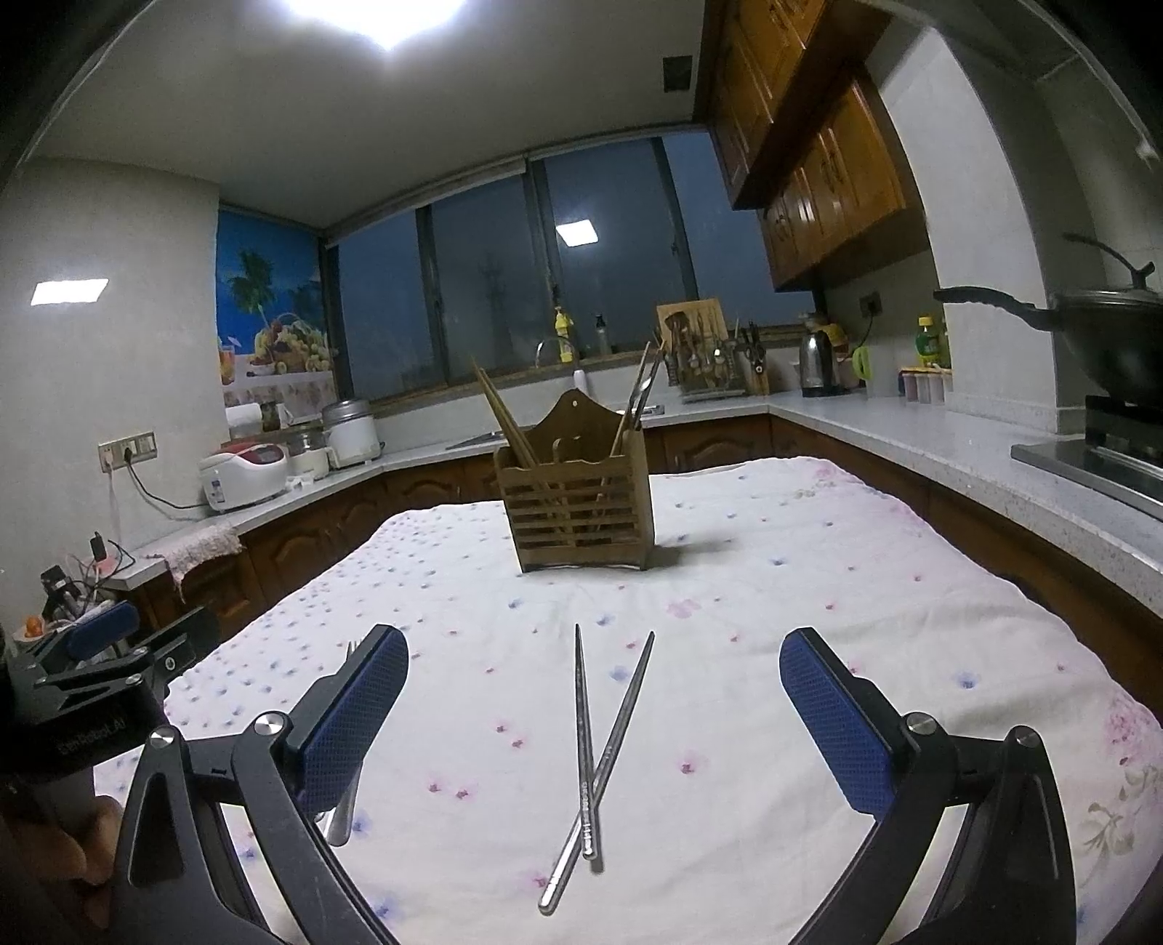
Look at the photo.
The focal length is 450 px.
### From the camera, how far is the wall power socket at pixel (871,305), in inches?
55.2

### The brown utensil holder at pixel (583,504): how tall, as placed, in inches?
6.1

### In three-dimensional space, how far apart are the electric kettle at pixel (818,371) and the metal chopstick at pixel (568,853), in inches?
60.6

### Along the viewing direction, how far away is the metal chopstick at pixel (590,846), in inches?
6.0

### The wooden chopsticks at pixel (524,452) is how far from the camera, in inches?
19.8

